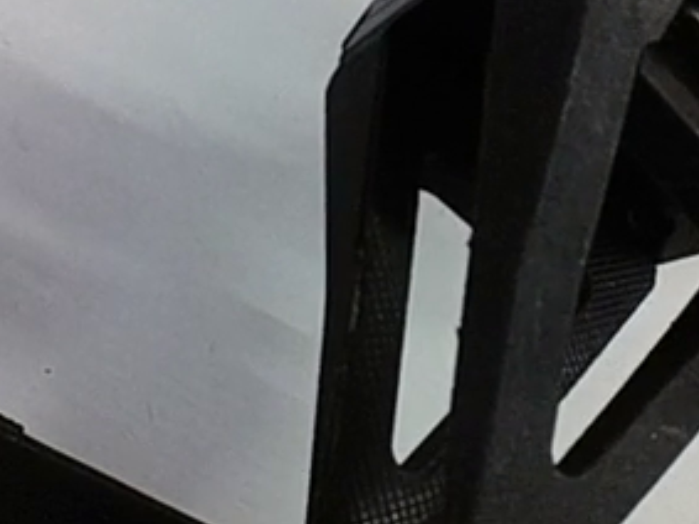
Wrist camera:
What's the distance from my viewpoint to point (x=102, y=374)?
A) 16 inches B) 8 inches
=> B
Estimate how far from the lens point (x=48, y=149) is.
A) 10 inches B) 20 inches
=> A
For this image, is point (x=458, y=473) less than 2 inches away from the camera?
A) No B) Yes
=> A
Point (x=433, y=315): how much farther than point (x=6, y=270)?
=> 2 inches
Find the depth of point (x=201, y=374).
A) 5 inches B) 8 inches
=> B
